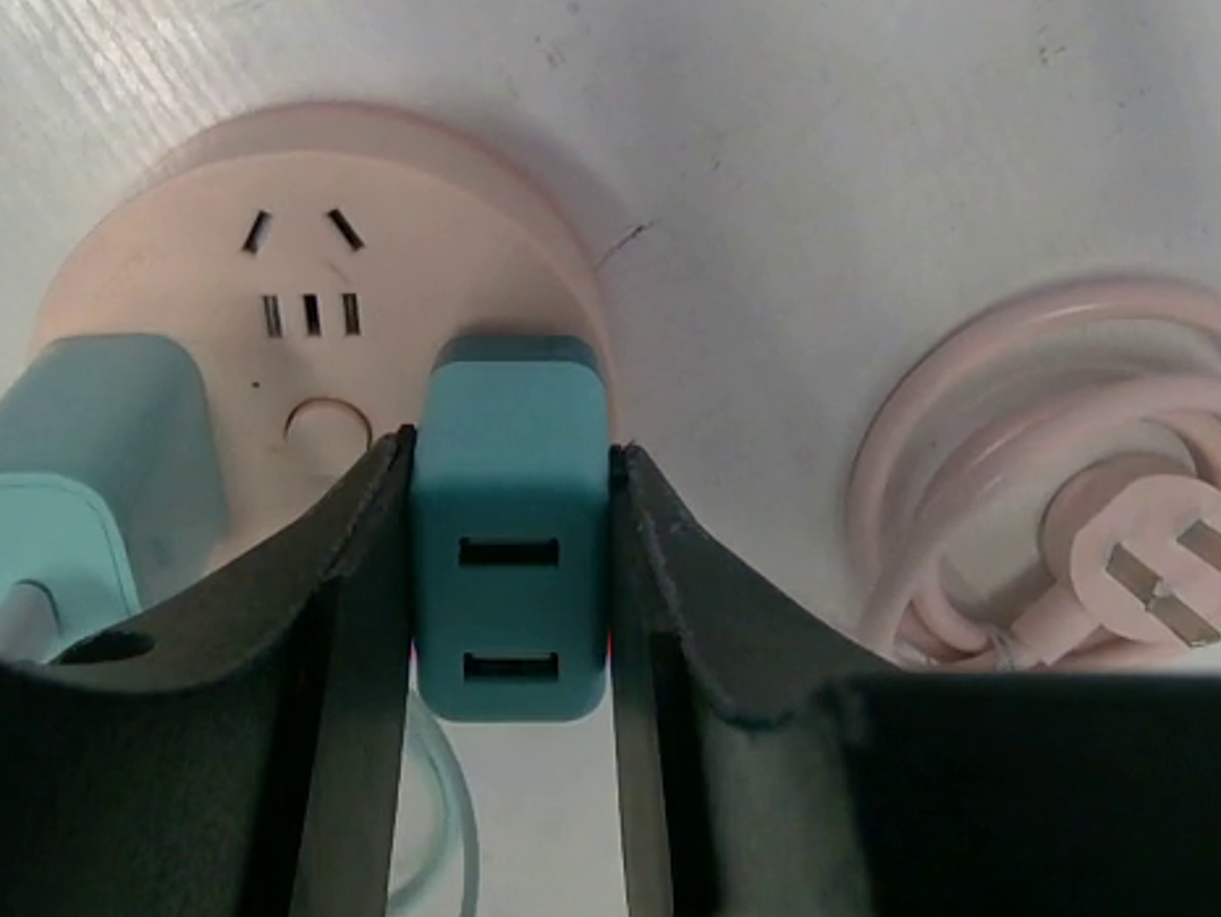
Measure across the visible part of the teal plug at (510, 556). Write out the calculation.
Real span ~ 5.6 cm
Edge pixels: (510, 339), (510, 719)
Span in the image = 719 - 339 = 380 px
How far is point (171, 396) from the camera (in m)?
0.160
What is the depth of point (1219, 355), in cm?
20.4
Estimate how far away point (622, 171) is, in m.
0.184
